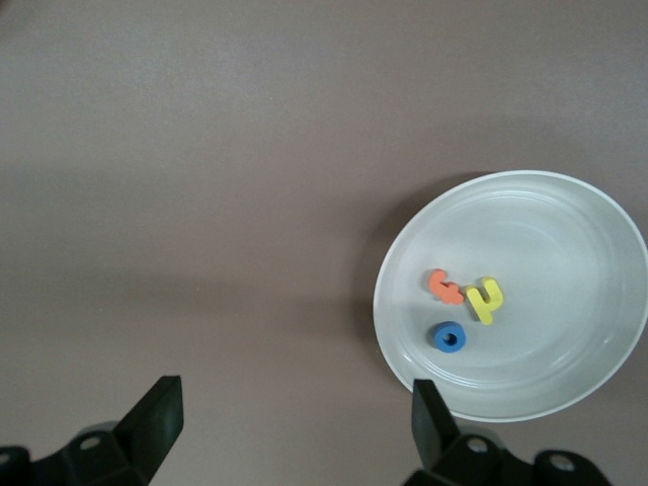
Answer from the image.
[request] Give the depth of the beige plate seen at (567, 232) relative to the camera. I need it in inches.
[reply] 11.3 inches.
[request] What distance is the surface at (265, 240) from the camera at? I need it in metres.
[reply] 0.309 metres.
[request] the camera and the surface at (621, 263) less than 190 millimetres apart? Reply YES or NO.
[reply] NO.
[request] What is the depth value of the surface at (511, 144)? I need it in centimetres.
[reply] 28.0 centimetres.
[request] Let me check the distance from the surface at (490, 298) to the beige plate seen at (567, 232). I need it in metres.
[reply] 0.073 metres.
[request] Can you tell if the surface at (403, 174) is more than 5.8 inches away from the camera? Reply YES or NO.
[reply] YES.
